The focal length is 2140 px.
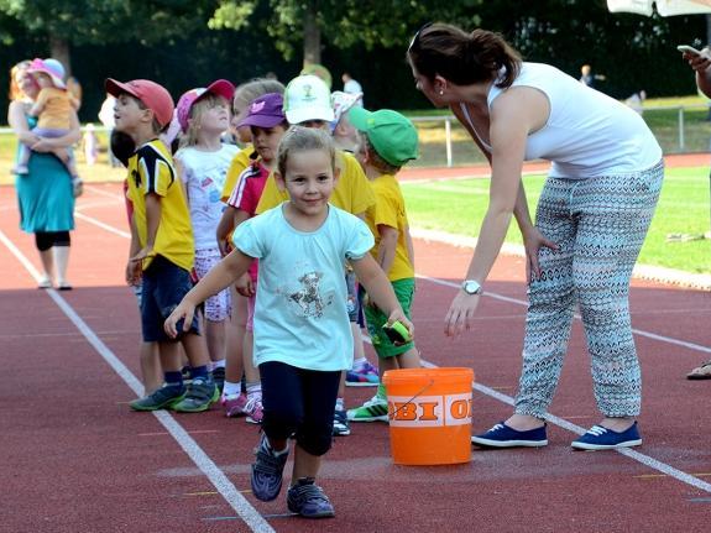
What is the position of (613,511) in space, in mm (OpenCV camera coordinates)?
(964, 913, 7978)

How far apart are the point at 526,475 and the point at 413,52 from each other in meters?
1.84

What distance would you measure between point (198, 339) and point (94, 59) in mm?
64299

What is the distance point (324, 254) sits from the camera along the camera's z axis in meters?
8.10

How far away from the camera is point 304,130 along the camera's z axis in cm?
815

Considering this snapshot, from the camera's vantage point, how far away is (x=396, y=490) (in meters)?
8.69

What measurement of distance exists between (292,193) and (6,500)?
5.99 feet

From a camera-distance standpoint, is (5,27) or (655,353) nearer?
(655,353)

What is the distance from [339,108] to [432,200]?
23461mm

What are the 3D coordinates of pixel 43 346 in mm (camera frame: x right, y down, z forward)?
(-2289, 590, 15716)

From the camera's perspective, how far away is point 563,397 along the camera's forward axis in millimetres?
11693

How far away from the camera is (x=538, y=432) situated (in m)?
9.88

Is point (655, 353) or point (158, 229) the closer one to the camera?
point (158, 229)

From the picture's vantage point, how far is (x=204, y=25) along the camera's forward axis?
240 feet

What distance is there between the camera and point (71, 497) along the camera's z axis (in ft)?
28.7

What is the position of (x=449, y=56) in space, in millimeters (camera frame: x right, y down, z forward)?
(389, -871, 8858)

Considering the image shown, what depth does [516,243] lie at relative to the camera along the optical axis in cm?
2422

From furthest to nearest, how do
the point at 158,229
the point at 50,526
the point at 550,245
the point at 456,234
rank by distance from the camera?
the point at 456,234 > the point at 158,229 > the point at 550,245 > the point at 50,526

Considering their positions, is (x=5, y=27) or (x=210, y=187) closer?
(x=210, y=187)

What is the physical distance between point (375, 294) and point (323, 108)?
96.7 inches

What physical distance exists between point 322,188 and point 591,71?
7136cm

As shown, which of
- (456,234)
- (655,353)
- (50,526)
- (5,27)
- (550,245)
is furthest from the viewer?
(5,27)

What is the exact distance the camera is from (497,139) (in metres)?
8.70
